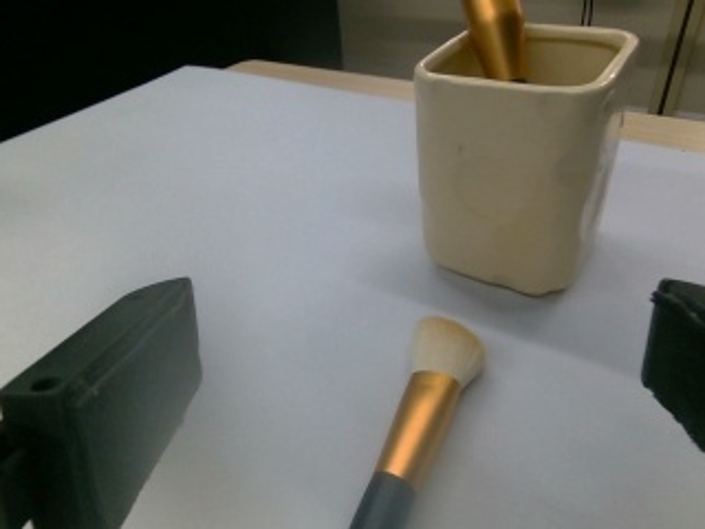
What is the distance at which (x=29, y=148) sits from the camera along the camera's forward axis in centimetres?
48.8

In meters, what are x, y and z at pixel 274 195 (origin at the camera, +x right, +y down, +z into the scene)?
(-0.057, -0.051, 0.356)

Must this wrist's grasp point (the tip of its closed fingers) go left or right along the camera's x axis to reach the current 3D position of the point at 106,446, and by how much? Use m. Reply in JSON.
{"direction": "left", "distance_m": 0.047}

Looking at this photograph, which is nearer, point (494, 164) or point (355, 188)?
point (494, 164)

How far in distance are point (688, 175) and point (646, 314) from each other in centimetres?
14.2

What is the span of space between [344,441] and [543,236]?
0.406 feet

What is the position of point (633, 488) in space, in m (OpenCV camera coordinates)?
(0.100, 0.080, 0.164)

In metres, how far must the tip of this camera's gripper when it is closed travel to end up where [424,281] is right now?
0.152

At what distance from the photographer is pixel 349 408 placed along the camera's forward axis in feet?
0.680

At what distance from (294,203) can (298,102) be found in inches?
7.58

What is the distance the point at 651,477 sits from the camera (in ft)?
0.544

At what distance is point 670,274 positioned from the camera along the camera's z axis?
0.240 m

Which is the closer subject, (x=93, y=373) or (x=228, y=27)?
(x=93, y=373)

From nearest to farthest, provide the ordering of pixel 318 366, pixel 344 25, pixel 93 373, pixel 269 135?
pixel 93 373 < pixel 318 366 < pixel 269 135 < pixel 344 25

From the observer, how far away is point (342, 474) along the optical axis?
0.606 feet

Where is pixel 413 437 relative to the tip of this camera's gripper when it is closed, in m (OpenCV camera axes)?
(0.008, 0.056, 0.064)

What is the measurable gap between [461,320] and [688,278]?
12.0 cm

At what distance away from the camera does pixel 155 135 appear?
47.5 cm

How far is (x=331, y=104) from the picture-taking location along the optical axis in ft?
1.561

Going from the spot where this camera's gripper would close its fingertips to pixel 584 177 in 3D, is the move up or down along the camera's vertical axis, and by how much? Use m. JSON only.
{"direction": "up", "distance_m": 0.044}

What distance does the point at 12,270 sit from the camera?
325 millimetres

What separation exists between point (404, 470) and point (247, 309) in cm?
13.2

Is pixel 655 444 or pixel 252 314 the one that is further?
pixel 252 314

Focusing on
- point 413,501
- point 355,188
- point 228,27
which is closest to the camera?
point 413,501

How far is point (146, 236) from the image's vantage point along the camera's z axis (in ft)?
1.100

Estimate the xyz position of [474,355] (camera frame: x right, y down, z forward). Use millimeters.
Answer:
(51, 38, 197)

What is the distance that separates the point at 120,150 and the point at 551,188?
16.01 inches
